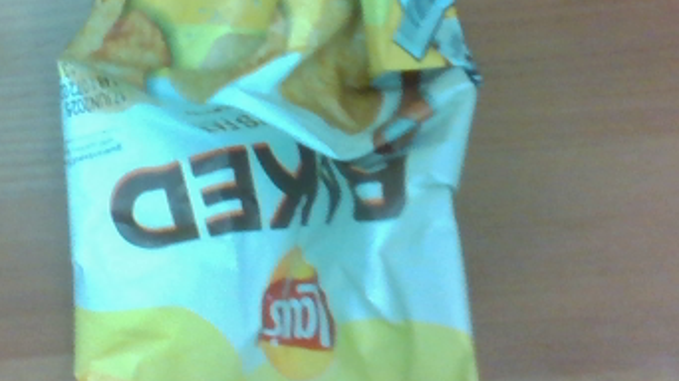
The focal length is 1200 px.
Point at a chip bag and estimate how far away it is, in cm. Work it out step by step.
Location: (269, 243)
Edge pixels: (64, 126), (471, 126)
Apparent size = 471 - 64 = 407 px
Real size ≈ 9.1 cm
Distance = focal length * real size / apparent size = 1200 * 9.1 / 407 = 26.8 cm
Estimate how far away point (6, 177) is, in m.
0.30
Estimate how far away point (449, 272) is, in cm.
25.2
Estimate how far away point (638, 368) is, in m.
0.29
